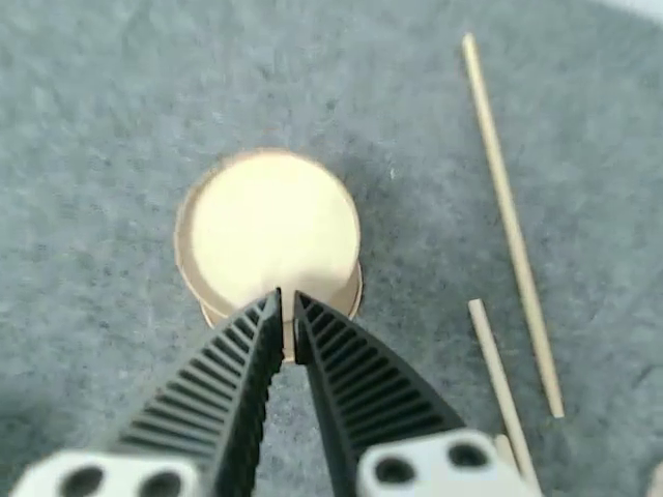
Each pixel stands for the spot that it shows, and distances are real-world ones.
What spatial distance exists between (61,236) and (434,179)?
180mm

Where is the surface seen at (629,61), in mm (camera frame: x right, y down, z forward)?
(165, -104, 258)

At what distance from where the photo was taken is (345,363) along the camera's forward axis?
0.100 meters

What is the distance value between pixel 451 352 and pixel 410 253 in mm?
50

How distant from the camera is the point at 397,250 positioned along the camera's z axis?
0.225 meters

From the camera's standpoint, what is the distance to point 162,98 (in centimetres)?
23.7

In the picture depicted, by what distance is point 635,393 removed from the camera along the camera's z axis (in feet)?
0.710

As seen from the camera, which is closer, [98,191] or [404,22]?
[98,191]

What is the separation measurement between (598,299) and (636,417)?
0.055m

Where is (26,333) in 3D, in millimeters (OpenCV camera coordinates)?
(-133, 37, 206)

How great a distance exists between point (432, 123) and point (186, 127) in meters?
0.125

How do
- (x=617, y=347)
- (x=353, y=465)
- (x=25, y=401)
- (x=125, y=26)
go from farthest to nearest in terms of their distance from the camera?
1. (x=125, y=26)
2. (x=617, y=347)
3. (x=25, y=401)
4. (x=353, y=465)

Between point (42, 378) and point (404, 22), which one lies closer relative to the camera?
point (42, 378)

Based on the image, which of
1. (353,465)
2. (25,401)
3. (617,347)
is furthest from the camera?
(617,347)

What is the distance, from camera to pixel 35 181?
22.3cm

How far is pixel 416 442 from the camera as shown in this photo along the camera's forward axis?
0.076m

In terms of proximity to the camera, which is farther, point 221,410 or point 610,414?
point 610,414

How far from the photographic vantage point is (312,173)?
0.477ft

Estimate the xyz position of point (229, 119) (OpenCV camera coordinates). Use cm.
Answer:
(-5.1, -6.6, 23.6)

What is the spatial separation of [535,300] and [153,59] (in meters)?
0.224

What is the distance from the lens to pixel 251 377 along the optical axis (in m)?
0.099

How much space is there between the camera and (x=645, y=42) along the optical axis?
262mm

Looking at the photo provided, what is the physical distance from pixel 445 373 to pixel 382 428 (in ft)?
0.451
